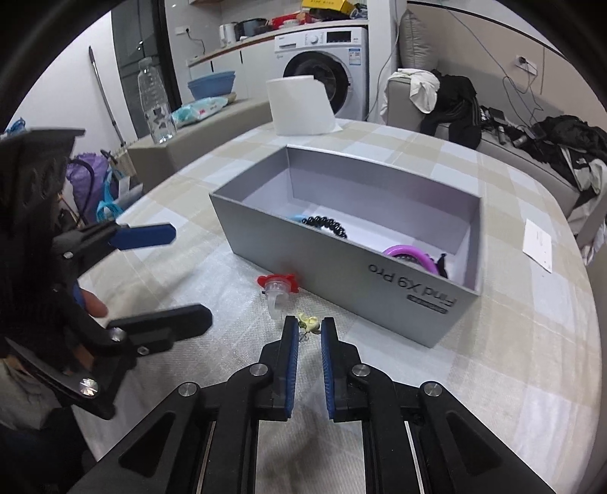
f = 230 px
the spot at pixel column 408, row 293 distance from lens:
4.3 in
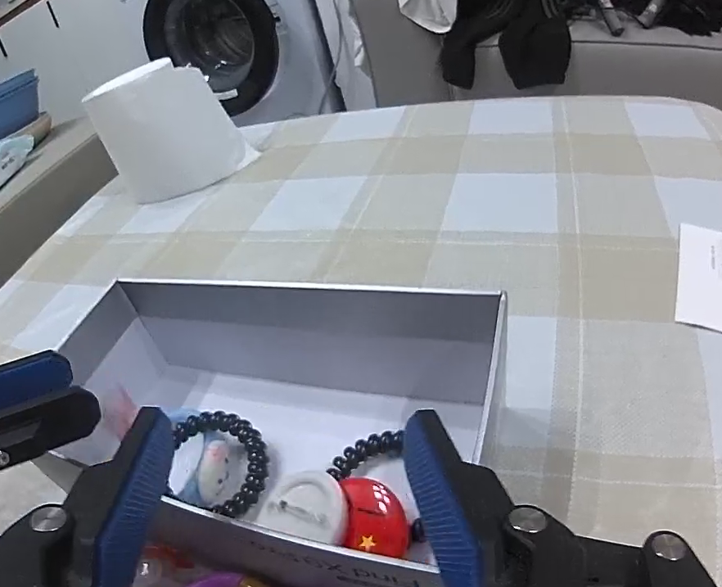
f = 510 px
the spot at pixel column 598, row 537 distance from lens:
6.0 in
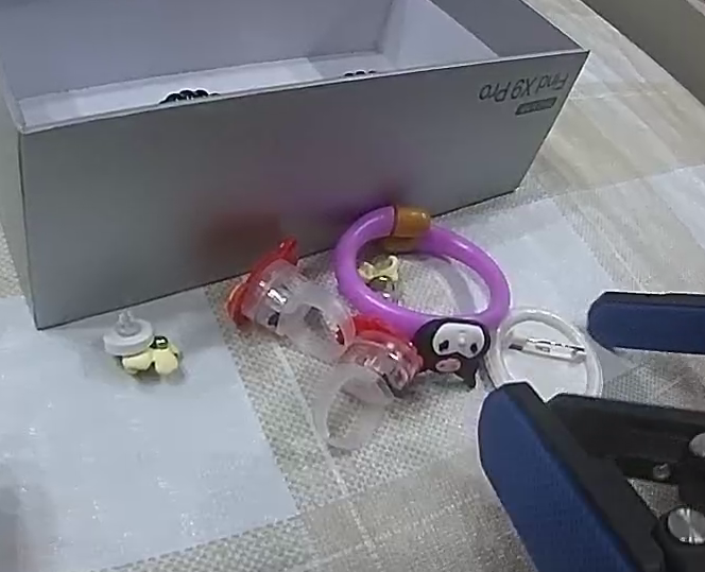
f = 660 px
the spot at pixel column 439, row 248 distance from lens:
8.0 in
